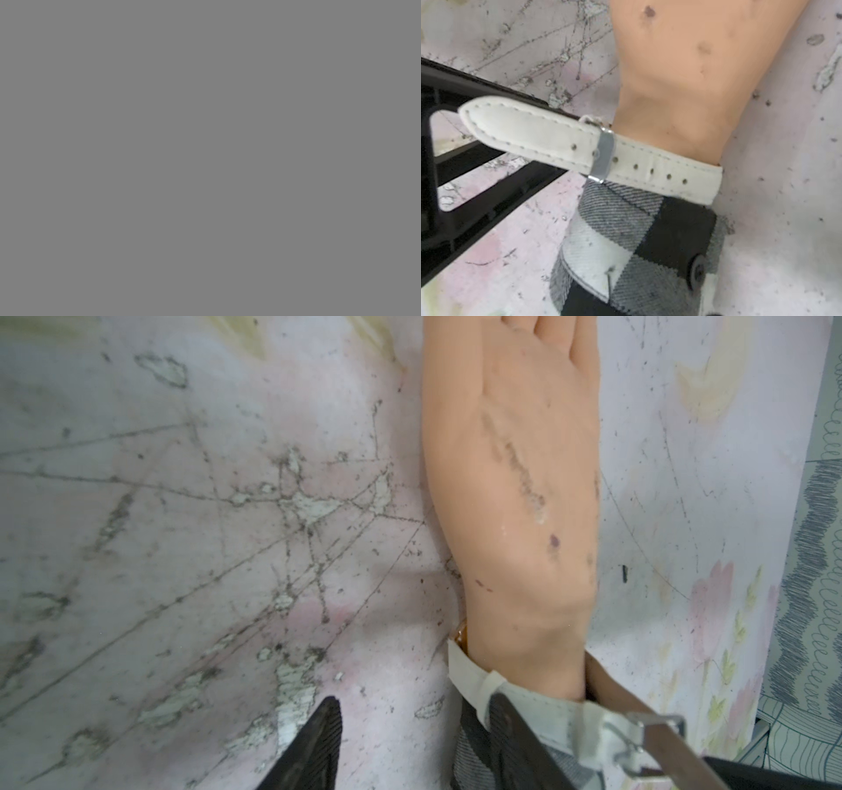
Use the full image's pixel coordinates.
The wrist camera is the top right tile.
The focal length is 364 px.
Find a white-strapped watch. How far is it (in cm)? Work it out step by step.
Pixel: (639, 163)
Edges: (460, 107), (719, 188)
Size in pixels = sqrt((719 - 460)^2 + (188 - 107)^2) = 271 px
Physical size ≈ 9.5 cm
Distance = focal length * physical size / size in pixels = 364 * 9.5 / 271 = 12.8 cm
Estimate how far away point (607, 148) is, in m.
0.111
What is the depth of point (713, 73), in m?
0.129
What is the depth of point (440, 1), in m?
0.276
